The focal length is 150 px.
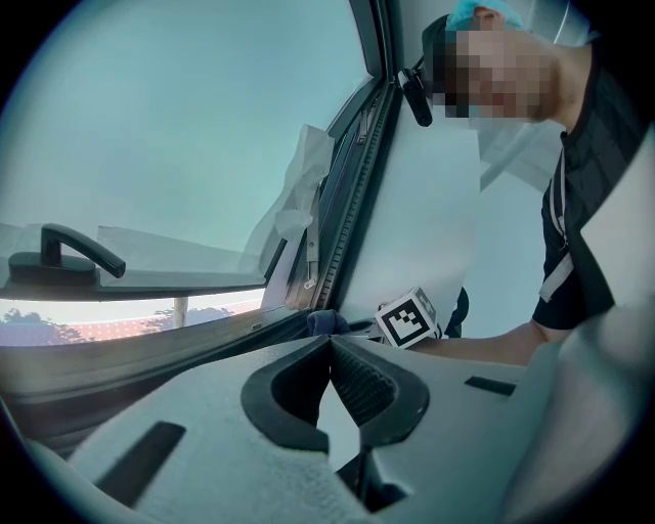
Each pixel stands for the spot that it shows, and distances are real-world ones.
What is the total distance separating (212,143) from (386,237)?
0.39 m

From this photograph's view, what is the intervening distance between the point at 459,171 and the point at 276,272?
1.791 ft

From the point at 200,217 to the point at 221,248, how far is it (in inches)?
3.08

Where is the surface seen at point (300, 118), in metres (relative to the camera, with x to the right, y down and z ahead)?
(-0.060, -0.306, 0.262)

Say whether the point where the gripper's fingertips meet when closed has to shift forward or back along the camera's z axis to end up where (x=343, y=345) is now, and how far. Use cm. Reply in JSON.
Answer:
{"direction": "back", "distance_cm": 2.1}

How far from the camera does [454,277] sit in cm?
29.3

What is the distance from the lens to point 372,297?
36.0cm

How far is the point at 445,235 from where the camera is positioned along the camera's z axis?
307 millimetres

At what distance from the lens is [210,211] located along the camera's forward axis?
216mm

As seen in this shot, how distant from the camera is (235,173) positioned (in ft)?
0.73

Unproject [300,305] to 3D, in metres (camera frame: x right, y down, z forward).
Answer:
(-0.069, 0.114, 0.367)

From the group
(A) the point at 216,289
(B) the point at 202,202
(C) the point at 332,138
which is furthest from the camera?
(C) the point at 332,138

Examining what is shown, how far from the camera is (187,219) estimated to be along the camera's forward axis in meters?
0.19

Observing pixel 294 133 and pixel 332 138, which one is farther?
pixel 332 138

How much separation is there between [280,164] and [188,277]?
0.28 m

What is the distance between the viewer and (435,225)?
1.041 feet

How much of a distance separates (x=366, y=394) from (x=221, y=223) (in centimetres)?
31.2

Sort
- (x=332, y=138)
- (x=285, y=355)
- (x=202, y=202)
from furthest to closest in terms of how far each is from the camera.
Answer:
(x=332, y=138) > (x=202, y=202) > (x=285, y=355)

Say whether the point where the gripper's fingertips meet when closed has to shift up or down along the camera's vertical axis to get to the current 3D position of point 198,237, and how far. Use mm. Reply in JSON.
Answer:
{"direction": "up", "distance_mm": 90}

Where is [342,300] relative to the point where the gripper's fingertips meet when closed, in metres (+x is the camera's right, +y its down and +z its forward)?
(0.027, 0.049, 0.266)

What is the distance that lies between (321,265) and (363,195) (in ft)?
0.62

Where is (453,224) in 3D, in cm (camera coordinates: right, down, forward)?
(29.5, -8.2, 30.0)

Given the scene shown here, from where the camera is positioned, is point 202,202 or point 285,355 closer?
point 285,355

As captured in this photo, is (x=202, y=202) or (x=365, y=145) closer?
(x=202, y=202)

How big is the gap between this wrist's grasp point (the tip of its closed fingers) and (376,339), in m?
0.14

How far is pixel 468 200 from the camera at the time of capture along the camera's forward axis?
0.938 ft

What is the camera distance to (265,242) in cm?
36.4
